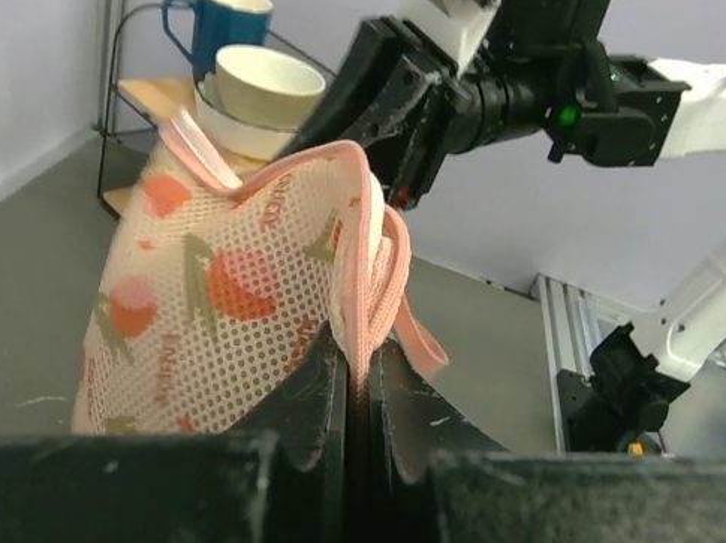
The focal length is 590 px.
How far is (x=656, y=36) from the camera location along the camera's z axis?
28.36 inches

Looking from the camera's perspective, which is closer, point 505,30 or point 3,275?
point 505,30

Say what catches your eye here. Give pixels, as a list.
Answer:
- mesh bag (222,290)

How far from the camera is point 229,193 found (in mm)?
203

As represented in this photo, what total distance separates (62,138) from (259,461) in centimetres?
91.5

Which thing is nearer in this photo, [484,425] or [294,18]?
[484,425]

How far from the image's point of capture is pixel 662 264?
0.900 meters

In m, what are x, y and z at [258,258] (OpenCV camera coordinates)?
(-0.032, -0.004, 0.178)

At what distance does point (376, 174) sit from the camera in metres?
0.342

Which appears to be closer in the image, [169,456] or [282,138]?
[169,456]

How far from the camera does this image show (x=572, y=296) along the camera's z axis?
3.024ft

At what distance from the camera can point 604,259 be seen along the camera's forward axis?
0.912m

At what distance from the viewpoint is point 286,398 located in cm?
9.4

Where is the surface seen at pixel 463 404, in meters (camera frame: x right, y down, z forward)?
(0.114, 0.151, 0.670)

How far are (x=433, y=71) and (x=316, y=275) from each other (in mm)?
176

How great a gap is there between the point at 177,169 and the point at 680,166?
0.793 meters

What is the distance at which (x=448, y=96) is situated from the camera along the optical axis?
30.7 cm
